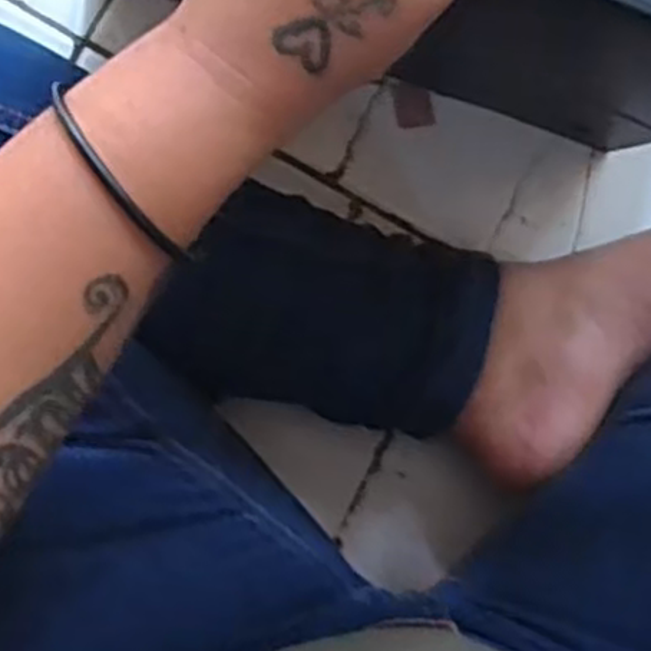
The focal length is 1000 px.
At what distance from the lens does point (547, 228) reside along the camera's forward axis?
51.3cm

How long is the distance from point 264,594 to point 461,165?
239mm

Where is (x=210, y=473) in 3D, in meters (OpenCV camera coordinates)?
(-0.044, 0.055, 0.393)

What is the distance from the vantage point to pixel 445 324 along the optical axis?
0.445m

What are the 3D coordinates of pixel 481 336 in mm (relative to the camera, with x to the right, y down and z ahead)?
(70, 4, 449)

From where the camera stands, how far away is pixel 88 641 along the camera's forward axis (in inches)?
13.66

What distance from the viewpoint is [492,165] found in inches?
19.98

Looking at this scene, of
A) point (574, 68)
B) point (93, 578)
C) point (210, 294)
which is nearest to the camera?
point (93, 578)

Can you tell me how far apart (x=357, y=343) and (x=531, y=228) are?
121 millimetres

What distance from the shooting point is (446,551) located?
0.504 meters

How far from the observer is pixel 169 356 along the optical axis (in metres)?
0.453

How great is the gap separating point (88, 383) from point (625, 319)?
27.3 centimetres

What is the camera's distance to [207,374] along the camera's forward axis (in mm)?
459

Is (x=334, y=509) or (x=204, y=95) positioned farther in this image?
(x=334, y=509)

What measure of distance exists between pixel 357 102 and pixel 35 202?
27.5cm

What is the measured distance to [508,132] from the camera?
0.506 meters

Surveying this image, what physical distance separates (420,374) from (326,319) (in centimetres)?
5.0

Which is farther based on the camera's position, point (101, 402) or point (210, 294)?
point (210, 294)

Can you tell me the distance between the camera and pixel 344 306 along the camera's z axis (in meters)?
0.453

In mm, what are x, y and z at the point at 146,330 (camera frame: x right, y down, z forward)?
(-78, 1, 446)

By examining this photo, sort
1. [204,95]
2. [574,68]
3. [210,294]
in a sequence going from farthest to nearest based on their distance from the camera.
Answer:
[574,68], [210,294], [204,95]

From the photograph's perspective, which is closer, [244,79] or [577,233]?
[244,79]

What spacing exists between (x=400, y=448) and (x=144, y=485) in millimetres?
174
